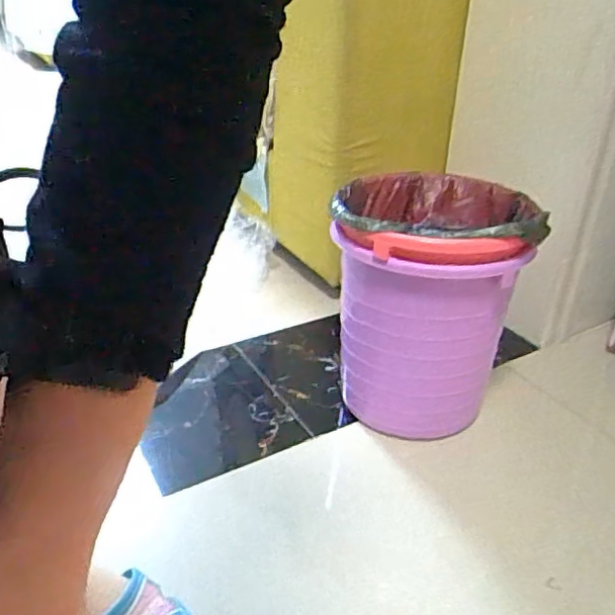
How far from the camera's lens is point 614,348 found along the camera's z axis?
960 mm

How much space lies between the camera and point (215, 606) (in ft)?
1.928

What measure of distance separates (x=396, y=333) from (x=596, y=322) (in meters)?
0.404

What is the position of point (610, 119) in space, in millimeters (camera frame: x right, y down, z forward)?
(415, -257, 820)

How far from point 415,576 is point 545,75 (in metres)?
0.733

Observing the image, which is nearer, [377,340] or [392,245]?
[392,245]

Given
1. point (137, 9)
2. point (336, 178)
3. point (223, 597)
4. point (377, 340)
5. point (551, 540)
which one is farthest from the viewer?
point (336, 178)

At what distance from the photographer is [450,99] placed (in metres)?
1.016

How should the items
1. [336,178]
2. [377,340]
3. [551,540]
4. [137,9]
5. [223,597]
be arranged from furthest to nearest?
[336,178] → [551,540] → [377,340] → [223,597] → [137,9]

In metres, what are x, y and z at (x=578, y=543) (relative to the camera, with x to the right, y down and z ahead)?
(0.368, 0.321, 0.813)

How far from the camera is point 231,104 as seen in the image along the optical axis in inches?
9.86

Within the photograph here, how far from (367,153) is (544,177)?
28.9 cm

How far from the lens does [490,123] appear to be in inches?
40.08

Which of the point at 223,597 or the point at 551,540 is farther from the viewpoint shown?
the point at 551,540

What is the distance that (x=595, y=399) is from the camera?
86.5 centimetres

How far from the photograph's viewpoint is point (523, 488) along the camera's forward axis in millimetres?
917

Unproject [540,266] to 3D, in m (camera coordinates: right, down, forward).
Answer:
(0.381, -0.067, 0.977)

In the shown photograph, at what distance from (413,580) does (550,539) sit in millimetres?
342

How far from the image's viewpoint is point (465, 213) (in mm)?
782

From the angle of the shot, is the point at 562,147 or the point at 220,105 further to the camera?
the point at 562,147

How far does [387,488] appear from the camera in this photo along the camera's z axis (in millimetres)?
726

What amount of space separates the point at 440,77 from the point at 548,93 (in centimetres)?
17.7

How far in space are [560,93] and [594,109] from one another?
2.67 inches
